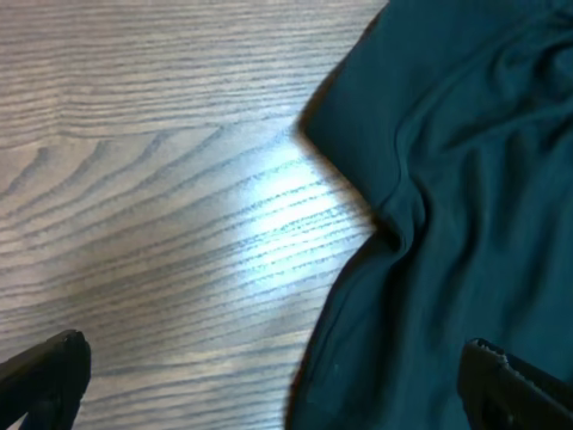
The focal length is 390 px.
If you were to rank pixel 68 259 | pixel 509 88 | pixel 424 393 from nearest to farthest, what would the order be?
1. pixel 68 259
2. pixel 424 393
3. pixel 509 88

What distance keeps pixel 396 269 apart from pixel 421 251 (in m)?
0.017

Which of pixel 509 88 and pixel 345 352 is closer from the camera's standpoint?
pixel 345 352

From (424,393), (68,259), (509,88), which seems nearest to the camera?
(68,259)

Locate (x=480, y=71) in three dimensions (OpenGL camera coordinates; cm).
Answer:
(12.0, 8.9, -24.1)

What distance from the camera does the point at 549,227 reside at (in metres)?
0.239

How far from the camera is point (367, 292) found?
219 mm

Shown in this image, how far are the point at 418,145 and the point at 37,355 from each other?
0.698ft

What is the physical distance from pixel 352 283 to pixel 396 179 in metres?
0.064

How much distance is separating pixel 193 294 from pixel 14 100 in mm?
139

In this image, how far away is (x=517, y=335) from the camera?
0.232m

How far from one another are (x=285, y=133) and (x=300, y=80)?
3.2 cm

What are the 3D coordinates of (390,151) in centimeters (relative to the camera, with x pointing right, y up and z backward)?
(5.9, 3.6, -22.2)

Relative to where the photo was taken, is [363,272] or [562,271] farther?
[562,271]

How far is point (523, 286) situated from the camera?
0.770ft

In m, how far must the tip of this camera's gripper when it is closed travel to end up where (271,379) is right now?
0.128

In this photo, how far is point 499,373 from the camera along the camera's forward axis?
80 mm

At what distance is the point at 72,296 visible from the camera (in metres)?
0.197

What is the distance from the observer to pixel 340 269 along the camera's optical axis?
22.0 cm

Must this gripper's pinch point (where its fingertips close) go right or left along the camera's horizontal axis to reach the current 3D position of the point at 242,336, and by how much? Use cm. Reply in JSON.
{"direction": "left", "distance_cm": 2.0}

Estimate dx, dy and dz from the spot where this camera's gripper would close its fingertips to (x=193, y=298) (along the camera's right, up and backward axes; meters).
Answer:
(-0.046, -0.010, -0.111)

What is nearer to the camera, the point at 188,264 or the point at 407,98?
the point at 188,264

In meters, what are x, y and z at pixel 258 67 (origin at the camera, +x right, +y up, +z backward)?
(-0.016, 0.084, -0.220)

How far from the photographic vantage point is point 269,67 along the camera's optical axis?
221 mm

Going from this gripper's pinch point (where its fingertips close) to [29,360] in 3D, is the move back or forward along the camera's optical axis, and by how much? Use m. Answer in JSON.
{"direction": "back", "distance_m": 0.021}

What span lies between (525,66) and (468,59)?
39 mm

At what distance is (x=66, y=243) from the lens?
198 millimetres
